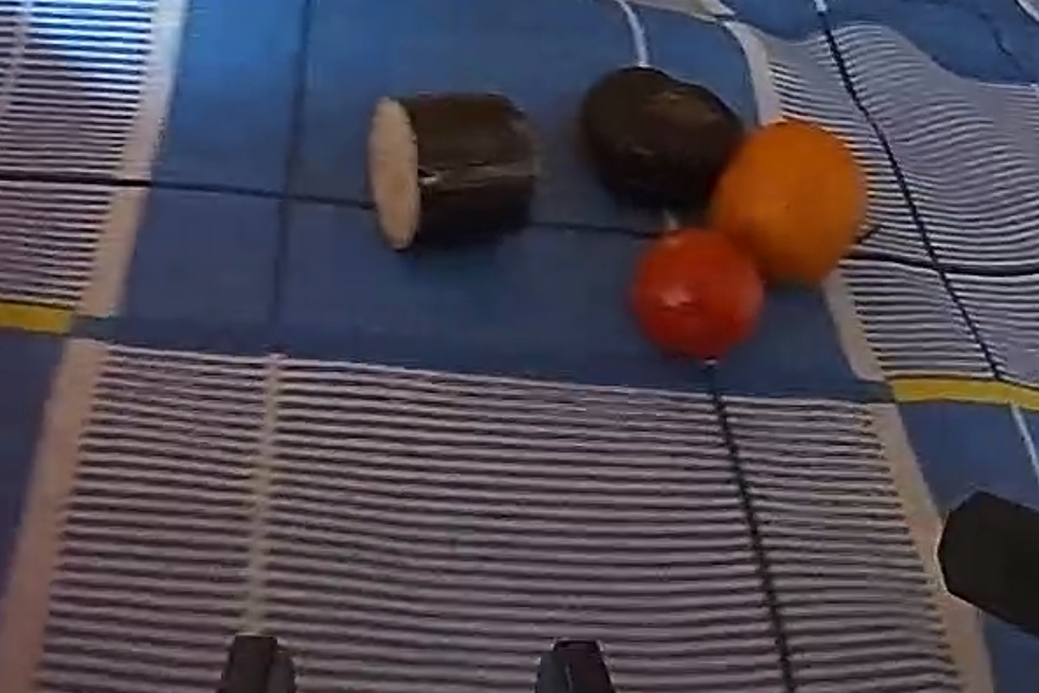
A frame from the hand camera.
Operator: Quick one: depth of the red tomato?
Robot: Its depth is about 214 millimeters.
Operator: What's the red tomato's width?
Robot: roughly 27 millimeters
